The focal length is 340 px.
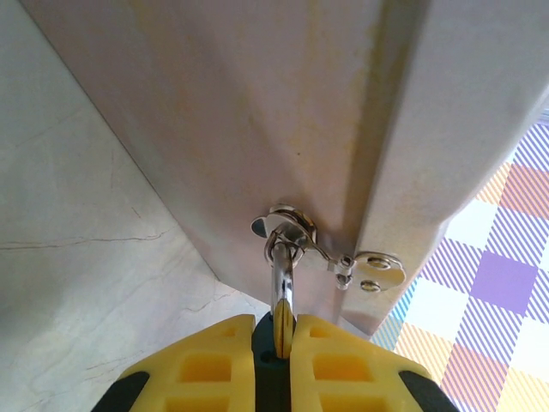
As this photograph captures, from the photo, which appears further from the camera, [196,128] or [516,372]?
[516,372]

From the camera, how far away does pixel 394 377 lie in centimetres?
6.0

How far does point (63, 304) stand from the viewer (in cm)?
9.6

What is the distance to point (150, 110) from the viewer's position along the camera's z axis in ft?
0.228

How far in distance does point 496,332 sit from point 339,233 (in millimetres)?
671

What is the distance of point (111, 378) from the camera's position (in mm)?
129

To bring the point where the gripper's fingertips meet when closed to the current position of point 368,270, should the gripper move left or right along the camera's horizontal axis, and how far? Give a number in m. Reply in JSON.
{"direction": "right", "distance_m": 0.021}

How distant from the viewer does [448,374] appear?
0.585 meters

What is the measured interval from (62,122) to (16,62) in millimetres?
15

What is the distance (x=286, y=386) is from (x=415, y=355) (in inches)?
25.22

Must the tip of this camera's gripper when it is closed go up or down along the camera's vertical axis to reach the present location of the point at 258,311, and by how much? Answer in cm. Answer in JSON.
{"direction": "down", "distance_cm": 5.4}

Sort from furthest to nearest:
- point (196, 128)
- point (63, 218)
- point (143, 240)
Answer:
point (143, 240) → point (63, 218) → point (196, 128)

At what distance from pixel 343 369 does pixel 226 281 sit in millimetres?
119

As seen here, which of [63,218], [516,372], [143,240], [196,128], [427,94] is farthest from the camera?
[516,372]

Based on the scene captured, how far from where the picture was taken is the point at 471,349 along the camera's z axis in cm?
58.5

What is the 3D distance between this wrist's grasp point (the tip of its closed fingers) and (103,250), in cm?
5.8

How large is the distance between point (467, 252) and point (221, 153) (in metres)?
0.678

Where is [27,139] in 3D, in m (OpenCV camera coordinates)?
(-0.052, -0.015, 0.072)

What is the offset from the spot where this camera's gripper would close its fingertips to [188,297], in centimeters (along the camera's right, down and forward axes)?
(-4.1, 0.9, 7.3)

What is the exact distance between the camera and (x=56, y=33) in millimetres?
65

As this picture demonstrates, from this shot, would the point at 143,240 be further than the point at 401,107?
Yes

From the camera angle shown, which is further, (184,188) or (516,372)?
(516,372)

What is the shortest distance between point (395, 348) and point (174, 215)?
61.2cm

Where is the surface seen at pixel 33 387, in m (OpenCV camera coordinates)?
(-0.068, 0.052, 0.096)

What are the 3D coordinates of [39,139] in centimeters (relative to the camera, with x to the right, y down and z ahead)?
(-5.1, -1.5, 7.5)

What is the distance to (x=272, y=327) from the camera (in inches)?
3.08

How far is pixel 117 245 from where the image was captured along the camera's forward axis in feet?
0.355
